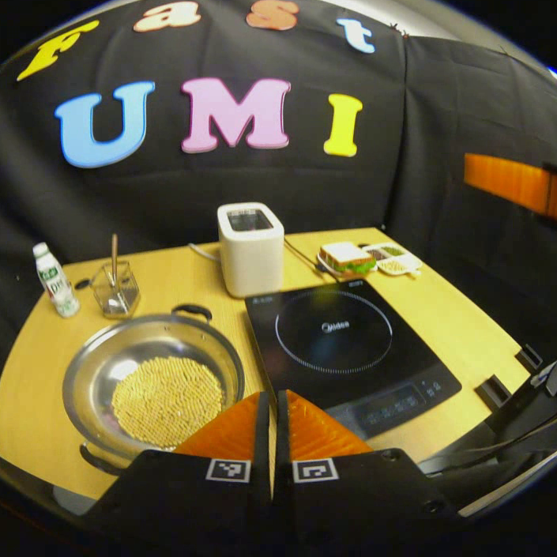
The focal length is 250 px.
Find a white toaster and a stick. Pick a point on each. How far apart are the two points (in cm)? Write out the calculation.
White toaster: at (251, 250), depth ≈ 48.4 cm
Stick: at (114, 256), depth ≈ 50.5 cm
Offset across the image ≈ 32.6 cm
Depth offset = 50.5 - 48.4 = 2.1 cm
Distance = √(offset across the image² + depth offset²) = √(32.6² + 2.1²) = 32.7 cm
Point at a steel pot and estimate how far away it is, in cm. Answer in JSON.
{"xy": [153, 382], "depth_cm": 33.6}
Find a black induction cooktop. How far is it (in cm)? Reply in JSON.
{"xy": [348, 344], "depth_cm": 36.3}
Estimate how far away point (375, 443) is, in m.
0.249
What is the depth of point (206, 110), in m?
0.607
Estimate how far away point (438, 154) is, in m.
0.804
